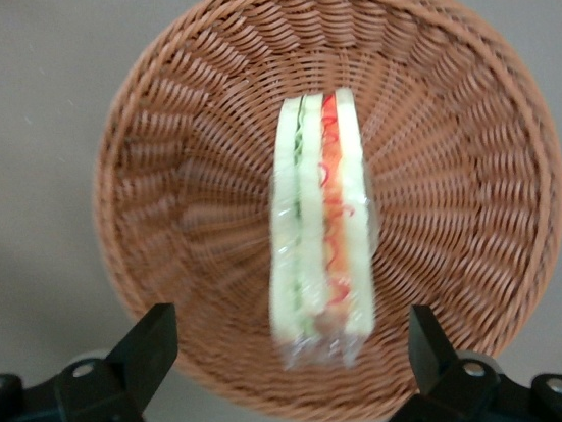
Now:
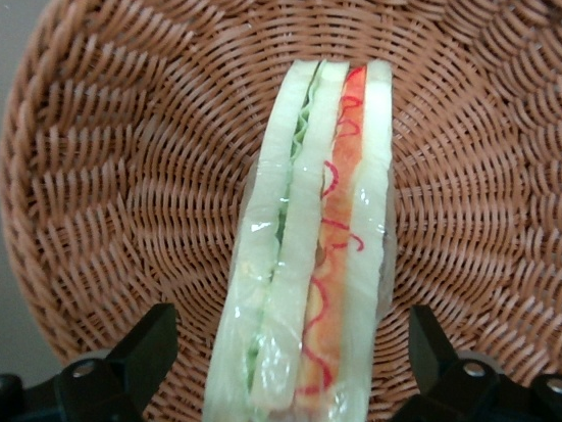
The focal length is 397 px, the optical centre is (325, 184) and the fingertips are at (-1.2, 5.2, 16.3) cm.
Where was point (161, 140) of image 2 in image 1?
[198, 175]
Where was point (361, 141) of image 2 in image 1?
[340, 145]
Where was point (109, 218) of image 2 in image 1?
[170, 239]
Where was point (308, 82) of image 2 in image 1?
[297, 112]
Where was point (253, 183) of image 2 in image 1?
[273, 187]
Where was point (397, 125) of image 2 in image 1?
[366, 129]
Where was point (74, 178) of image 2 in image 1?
[143, 213]
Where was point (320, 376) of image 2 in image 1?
[340, 292]
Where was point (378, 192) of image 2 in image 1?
[357, 176]
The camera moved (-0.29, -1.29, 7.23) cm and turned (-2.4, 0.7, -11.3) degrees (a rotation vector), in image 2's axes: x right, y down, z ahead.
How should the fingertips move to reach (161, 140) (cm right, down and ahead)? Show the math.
In image 1: (198, 175)
Lens distortion: small
Corrected for the turn = (198, 175) rotated by (2.4, -0.7, 11.3) degrees = (198, 133)
Shift in x = 198 - 161 = 37 px
Pixels from centre = 198 - 325 = -127 px
Depth = (focal length * move right - pixels from centre * move ahead) / shift = (397 * (-0.29) - (-127) * 7.23) / 37 = (-115.13 - (-918.21)) / 37 = 803.08 / 37 = 21.7 cm
Right of the camera = (x - centre x) * depth / focal length = (161 - 325) * 21.7 / 397 = -9.0 cm
Down from the camera = (y - centre y) * depth / focal length = (140 - 184) * 21.7 / 397 = -2.4 cm
Offset = (right, down, depth) - fingertips = (-9.0, -2.4, 21.7) - (-1.2, 5.2, 16.3) = (-7.8, -7.6, 5.4) cm
Is that point where the fingertips would close? no
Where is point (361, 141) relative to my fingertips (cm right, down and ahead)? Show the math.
In image 1: (340, 145)
Lens distortion: small
Corrected for the turn = (340, 145) rotated by (2.4, -0.7, 11.3) degrees = (344, 132)
Shift in x = 344 - 361 = -17 px
Pixels from centre = 344 - 325 = 19 px
Depth = (focal length * move right - pixels from centre * move ahead) / shift = (397 * (-0.29) - 19 * 7.23) / (-17) = (-115.13 - 137.37) / (-17) = -252.5 / (-17) = 14.9 cm
Right of the camera = (x - centre x) * depth / focal length = (361 - 325) * 14.9 / 397 = 1.4 cm
Down from the camera = (y - centre y) * depth / focal length = (141 - 184) * 14.9 / 397 = -1.6 cm
Offset = (right, down, depth) - fingertips = (1.4, -1.6, 14.9) - (-1.2, 5.2, 16.3) = (2.6, -6.8, -1.4) cm
Is that point where the fingertips would close? no
